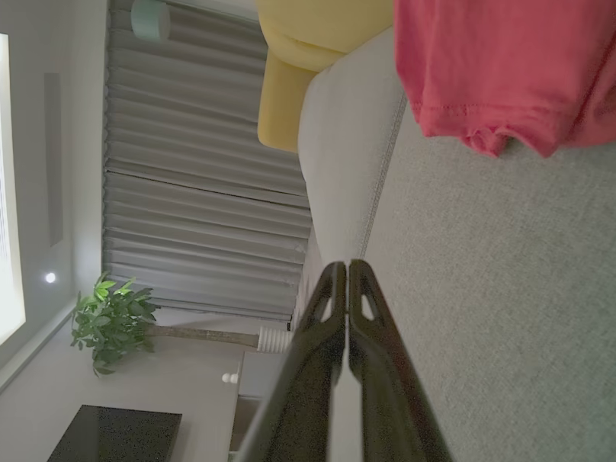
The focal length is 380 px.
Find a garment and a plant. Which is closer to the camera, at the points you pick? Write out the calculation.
Garment: at (519, 38), depth: about 15.2 cm
Plant: at (110, 319), depth: about 310.1 cm
Comparison: 15.2 < 310.1
Answer: garment
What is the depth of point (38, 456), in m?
2.301
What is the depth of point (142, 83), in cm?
325.1
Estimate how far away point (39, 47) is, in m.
2.678
